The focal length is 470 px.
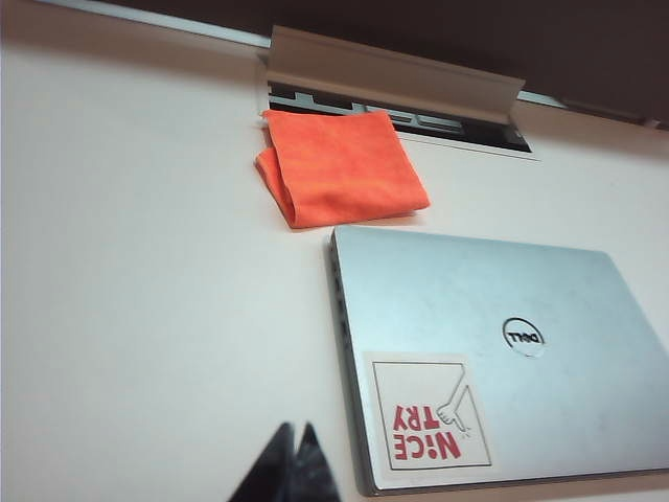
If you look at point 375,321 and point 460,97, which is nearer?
point 375,321

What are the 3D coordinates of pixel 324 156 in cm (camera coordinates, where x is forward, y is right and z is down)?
(51.4, -2.0, -10.4)

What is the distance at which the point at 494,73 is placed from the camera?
68.6 cm

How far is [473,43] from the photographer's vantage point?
26.63 inches

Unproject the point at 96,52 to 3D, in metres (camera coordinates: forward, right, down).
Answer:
(0.542, -0.280, -0.227)

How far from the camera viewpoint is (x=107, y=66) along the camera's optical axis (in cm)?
53.2

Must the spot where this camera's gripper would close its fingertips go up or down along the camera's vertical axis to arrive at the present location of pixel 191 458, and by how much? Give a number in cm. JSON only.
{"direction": "down", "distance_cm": 9.2}

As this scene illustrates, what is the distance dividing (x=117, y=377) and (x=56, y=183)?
0.632 feet

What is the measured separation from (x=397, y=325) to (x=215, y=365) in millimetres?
145

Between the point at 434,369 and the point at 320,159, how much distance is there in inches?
10.02

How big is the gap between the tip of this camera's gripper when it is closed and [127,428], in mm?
254

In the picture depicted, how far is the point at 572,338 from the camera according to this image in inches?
17.14

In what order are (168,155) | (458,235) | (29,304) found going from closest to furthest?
(29,304)
(168,155)
(458,235)

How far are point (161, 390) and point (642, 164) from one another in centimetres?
76.9

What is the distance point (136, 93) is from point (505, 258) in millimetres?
428

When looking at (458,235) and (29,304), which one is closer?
(29,304)

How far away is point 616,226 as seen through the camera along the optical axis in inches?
24.28

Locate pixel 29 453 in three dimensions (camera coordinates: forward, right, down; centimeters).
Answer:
(27.8, -18.4, 11.8)

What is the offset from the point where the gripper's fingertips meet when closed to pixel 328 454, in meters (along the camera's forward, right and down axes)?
(0.233, -0.001, 0.101)

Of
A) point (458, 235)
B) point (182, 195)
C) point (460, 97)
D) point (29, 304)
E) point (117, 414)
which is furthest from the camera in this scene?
point (460, 97)

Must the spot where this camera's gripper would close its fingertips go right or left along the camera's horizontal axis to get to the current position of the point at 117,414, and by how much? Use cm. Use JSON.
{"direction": "left", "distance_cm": 13.5}

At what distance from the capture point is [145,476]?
288mm

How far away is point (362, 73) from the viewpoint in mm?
650

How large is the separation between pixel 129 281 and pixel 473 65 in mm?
576

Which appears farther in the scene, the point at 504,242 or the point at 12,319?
the point at 504,242

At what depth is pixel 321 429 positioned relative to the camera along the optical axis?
337 millimetres

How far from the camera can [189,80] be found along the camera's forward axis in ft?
1.83
